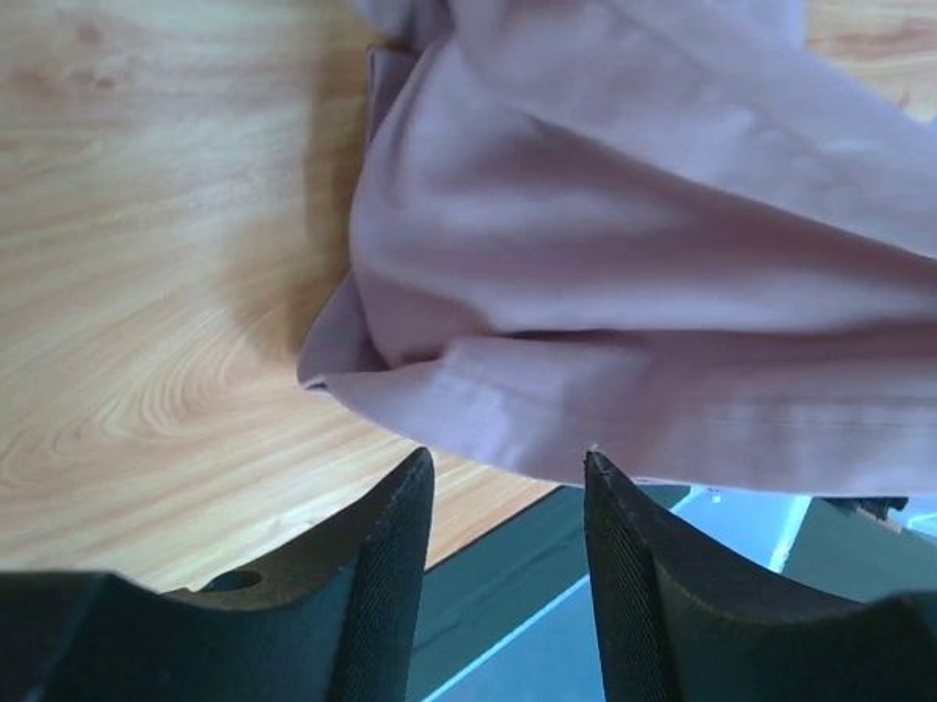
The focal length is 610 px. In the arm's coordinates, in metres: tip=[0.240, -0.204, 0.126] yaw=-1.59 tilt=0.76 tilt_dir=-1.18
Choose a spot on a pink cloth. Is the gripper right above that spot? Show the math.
Pink cloth: at (648, 239)
Going straight down, the gripper lands at: (293, 298)
Gap right in the image ≈ 0.077 m
Gap up in the image ≈ 0.031 m
Image right, in the arm's axes = (cos(yaw), sin(yaw)) = (cos(-1.59), sin(-1.59)) = (-0.019, -1.000)
Image up, in the arm's axes = (-sin(yaw), cos(yaw)) = (1.000, -0.019)
Move = gap right × image right + gap up × image up = 0.077 × (-0.019, -1.000) + 0.031 × (1.000, -0.019) = (0.030, -0.078) m
Target = tip + move = (0.240, -0.204) + (0.030, -0.078) = (0.270, -0.282) m
Length of the move = √(0.030² + (-0.078)²) = 0.084 m
Lined up (within 0.02 m)? 0.084 ≥ 0.02, so no
